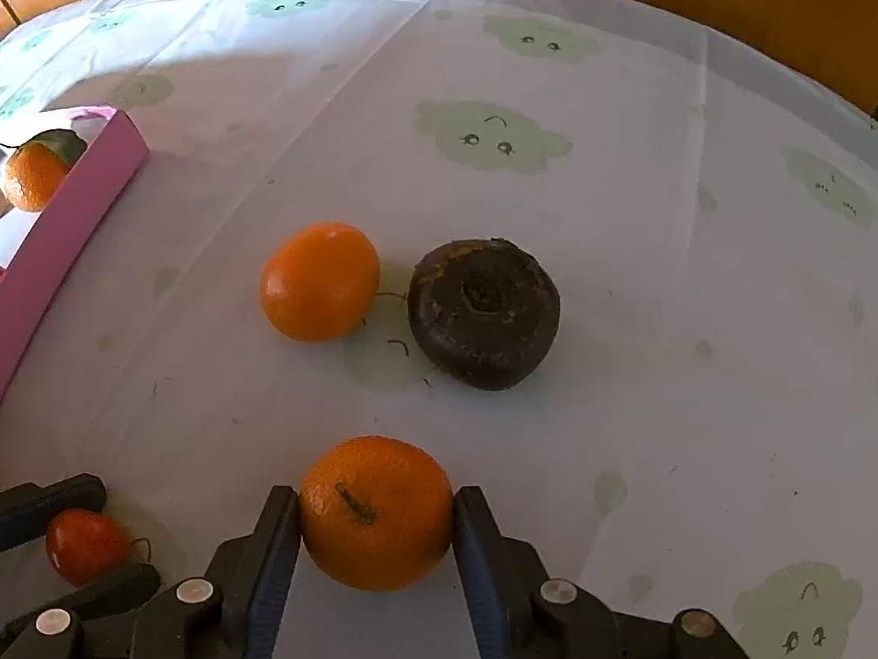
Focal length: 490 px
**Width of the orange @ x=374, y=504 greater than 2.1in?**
No

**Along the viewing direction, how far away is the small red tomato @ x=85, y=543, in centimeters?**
12.1cm

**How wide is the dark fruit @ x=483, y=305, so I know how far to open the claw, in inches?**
1.8in

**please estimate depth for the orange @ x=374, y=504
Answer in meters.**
0.105m

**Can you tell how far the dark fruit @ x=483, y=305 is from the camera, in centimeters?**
13.2cm

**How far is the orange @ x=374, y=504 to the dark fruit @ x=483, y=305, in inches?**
2.5in

